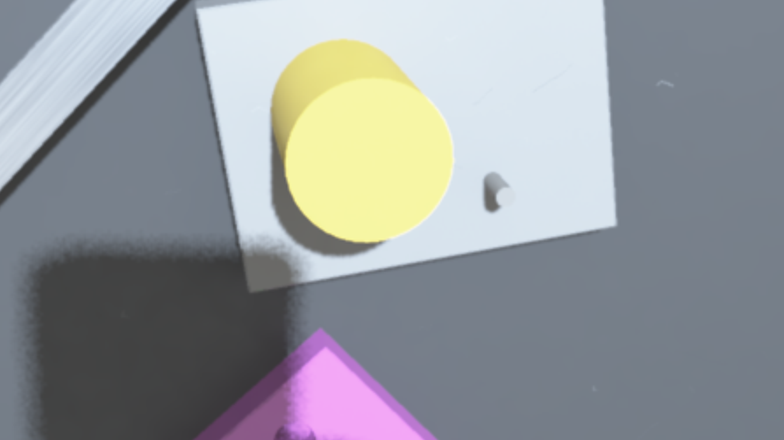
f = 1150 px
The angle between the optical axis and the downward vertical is 21 deg.
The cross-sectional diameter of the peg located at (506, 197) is 4 millimeters.
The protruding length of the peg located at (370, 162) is 39 millimeters.
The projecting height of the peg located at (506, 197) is 11 millimeters.
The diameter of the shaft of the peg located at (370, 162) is 29 millimeters.
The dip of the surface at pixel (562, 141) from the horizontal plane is 0 deg.
